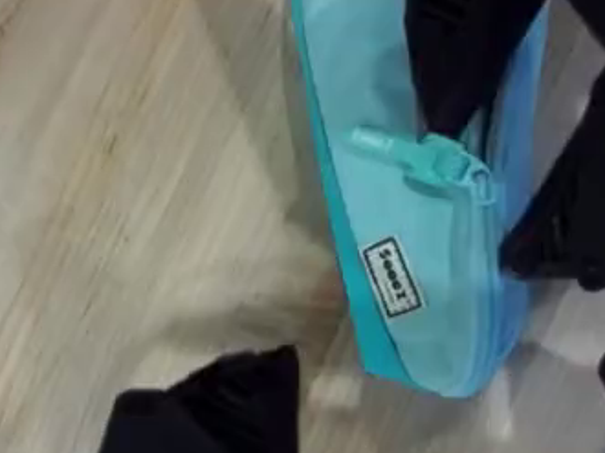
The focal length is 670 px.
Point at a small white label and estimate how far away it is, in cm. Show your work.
Position in the image: (393, 283)
Endpoints: (378, 242), (405, 311)
Span in pixels = sqrt((405 - 378)**2 + (311 - 242)**2) = 74 px
Real span ~ 3.2 cm
Distance from the camera = focal length * real span / span in pixels = 670 * 3.2 / 74 = 29.0 cm
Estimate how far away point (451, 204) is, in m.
0.255
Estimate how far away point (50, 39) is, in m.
0.353
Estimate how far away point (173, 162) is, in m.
0.343
